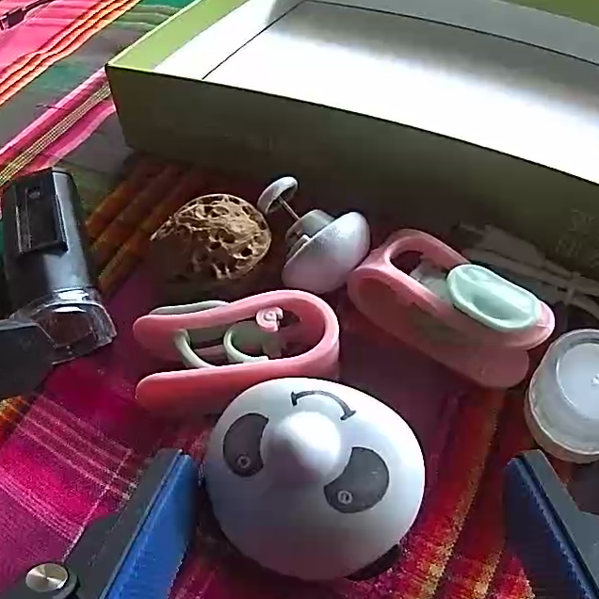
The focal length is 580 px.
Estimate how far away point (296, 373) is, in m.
0.123
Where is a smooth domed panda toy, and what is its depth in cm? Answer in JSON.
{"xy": [310, 466], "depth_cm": 10.4}
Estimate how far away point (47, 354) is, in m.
0.126
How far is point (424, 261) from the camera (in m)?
0.140
